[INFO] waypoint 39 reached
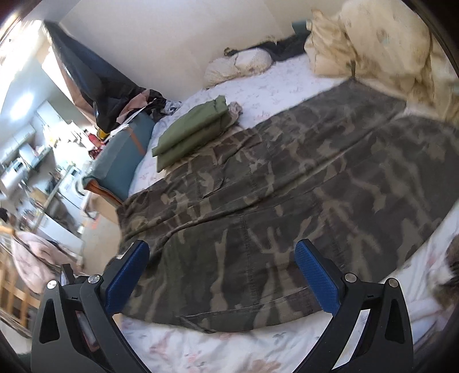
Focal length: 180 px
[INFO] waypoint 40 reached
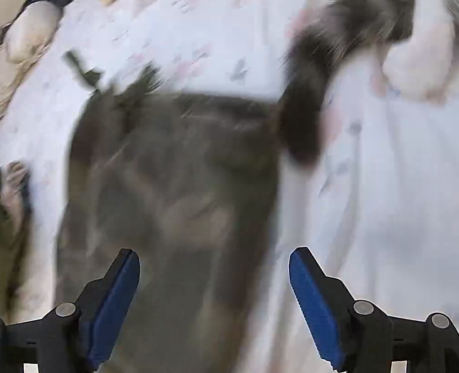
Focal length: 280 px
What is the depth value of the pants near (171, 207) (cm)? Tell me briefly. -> Depth: 17.5 centimeters.
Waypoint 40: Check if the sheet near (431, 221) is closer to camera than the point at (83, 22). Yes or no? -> yes
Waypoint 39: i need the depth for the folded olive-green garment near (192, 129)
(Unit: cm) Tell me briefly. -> Close to 49.7 centimeters.
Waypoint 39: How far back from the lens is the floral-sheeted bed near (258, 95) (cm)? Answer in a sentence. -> The floral-sheeted bed near (258, 95) sits about 66.4 centimeters away.
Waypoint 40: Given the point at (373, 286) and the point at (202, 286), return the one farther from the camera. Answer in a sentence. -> The point at (202, 286) sits farther back.
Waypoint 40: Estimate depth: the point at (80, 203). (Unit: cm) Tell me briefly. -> Maybe 24.6 centimeters.
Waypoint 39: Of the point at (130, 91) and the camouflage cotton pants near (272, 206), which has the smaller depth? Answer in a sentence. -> The camouflage cotton pants near (272, 206) are in front.
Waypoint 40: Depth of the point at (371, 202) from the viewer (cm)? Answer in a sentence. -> That's 12.6 centimeters.
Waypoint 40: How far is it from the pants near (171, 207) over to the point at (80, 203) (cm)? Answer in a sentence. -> I get 12.9 centimeters.
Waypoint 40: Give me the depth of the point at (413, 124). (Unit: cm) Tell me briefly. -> Maybe 12.0 centimeters.
